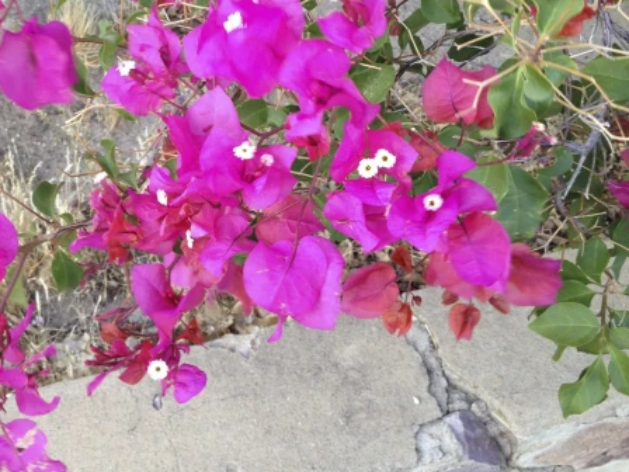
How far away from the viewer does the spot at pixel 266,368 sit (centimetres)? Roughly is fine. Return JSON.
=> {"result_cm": 113}
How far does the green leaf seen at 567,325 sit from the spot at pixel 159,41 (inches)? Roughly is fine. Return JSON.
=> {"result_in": 12}
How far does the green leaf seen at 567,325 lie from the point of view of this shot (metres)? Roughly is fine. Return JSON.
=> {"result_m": 0.87}
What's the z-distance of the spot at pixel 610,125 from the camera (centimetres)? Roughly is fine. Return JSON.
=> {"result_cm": 95}
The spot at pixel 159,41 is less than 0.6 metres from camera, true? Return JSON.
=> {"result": false}
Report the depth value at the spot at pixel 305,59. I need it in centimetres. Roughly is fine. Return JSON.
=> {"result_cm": 72}
